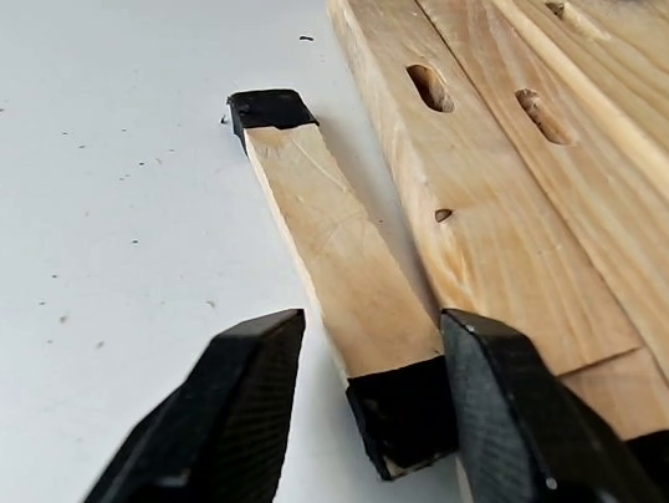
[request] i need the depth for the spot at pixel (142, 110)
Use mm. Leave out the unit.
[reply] 154
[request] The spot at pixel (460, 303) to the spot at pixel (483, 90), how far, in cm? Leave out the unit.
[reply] 8.9
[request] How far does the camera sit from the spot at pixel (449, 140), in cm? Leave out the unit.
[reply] 12.0
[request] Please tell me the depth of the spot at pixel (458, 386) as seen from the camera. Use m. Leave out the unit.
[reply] 0.078
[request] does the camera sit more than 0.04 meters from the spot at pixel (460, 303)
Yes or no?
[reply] Yes.
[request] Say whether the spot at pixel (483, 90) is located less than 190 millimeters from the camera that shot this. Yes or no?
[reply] Yes.
